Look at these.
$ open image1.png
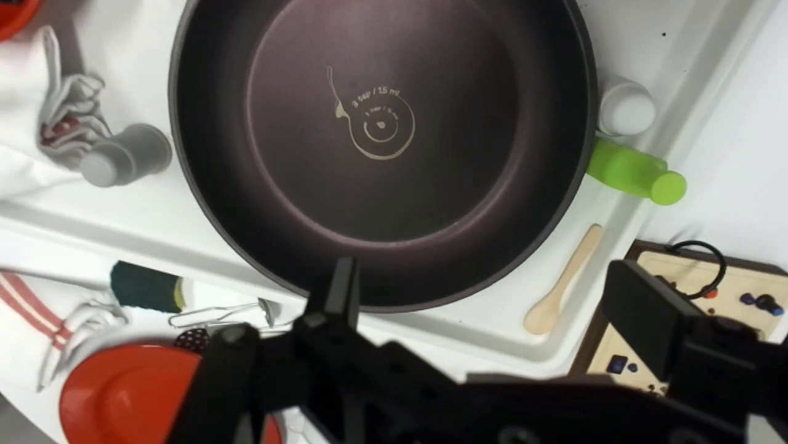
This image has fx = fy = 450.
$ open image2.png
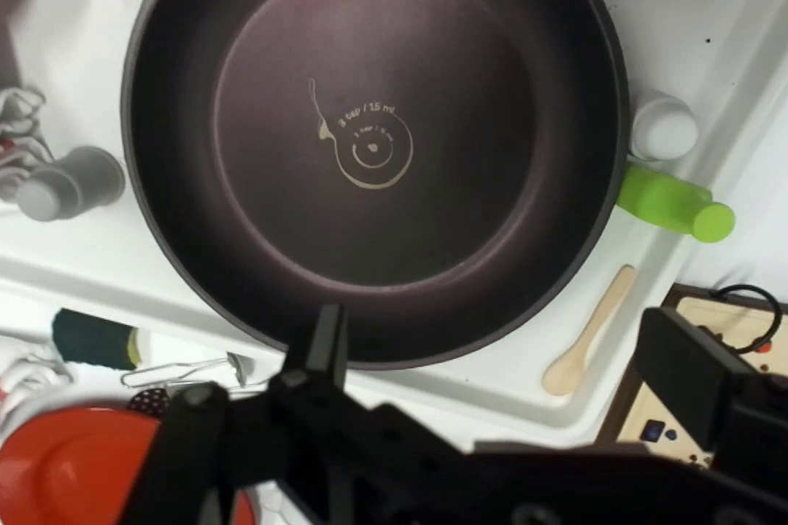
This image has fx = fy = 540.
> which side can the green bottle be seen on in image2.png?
right
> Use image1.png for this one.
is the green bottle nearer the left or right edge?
right
